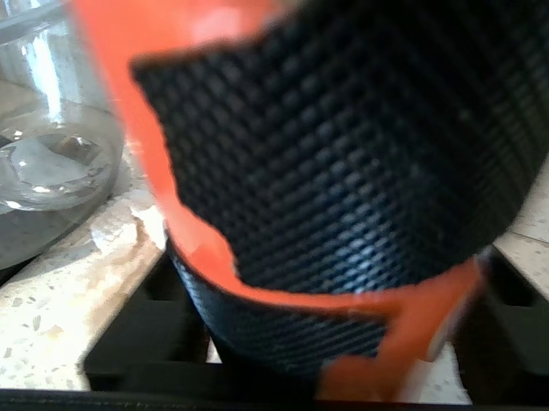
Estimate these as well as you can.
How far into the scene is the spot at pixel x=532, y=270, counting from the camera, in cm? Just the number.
14.7
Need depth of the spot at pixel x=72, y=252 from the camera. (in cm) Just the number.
15.8
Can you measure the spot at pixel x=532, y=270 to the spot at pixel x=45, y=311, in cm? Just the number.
19.4
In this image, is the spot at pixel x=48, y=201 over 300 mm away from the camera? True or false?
False
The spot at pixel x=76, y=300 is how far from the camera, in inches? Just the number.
5.8
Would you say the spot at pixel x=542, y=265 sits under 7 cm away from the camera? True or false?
False
